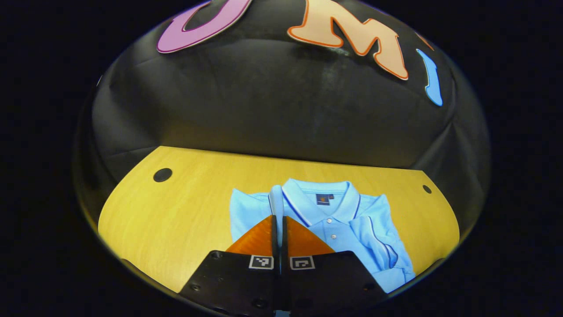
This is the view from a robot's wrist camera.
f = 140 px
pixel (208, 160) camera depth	323 millimetres
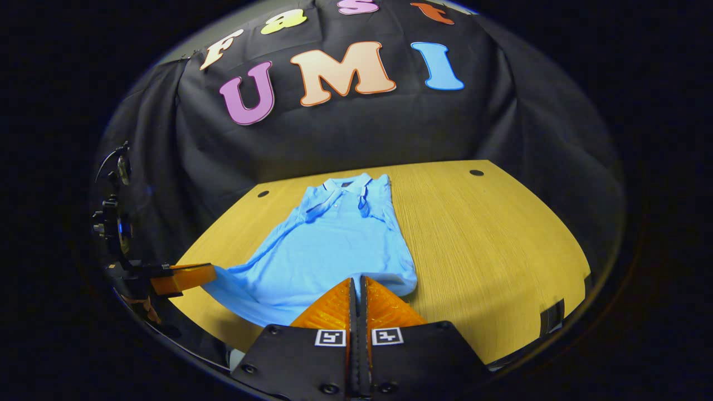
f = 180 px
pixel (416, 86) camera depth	486 millimetres
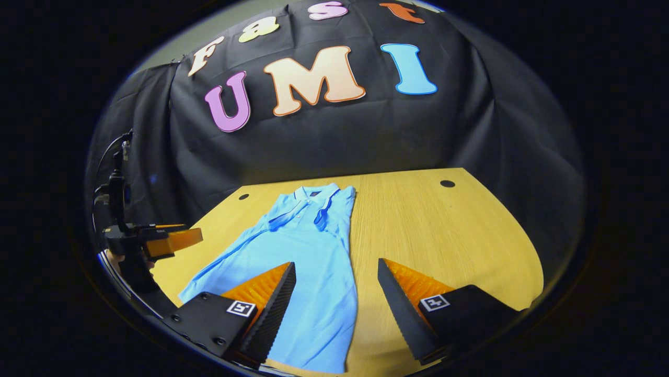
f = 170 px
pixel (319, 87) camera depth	497 millimetres
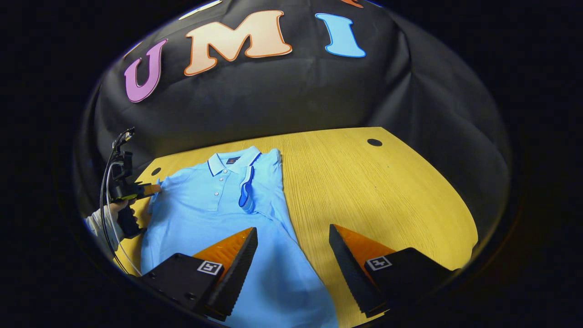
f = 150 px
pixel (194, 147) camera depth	513 millimetres
